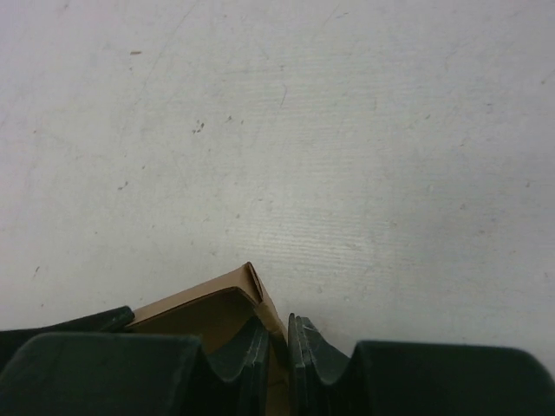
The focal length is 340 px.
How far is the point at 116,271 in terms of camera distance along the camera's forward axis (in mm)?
257

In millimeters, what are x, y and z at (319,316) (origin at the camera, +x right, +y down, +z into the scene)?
(27, 68, 210)

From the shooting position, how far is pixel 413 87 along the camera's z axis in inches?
8.91

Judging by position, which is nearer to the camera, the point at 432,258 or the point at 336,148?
the point at 432,258

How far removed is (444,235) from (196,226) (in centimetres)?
16.4

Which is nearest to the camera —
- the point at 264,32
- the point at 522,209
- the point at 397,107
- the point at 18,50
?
the point at 522,209

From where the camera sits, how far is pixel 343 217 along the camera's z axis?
21.9cm

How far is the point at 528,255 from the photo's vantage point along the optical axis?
18.7 centimetres

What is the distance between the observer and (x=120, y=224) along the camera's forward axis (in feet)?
0.870

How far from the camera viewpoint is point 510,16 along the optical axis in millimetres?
219

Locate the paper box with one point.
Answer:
[209,303]

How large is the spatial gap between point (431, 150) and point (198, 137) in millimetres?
167

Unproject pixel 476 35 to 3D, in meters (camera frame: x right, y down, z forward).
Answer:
(0.132, -0.113, 0.222)

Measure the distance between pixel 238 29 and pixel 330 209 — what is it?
168 millimetres

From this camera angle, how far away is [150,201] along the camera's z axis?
26.2cm

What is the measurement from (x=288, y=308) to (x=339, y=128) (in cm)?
12.5

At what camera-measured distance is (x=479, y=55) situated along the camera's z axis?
219mm

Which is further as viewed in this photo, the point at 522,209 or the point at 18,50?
the point at 18,50
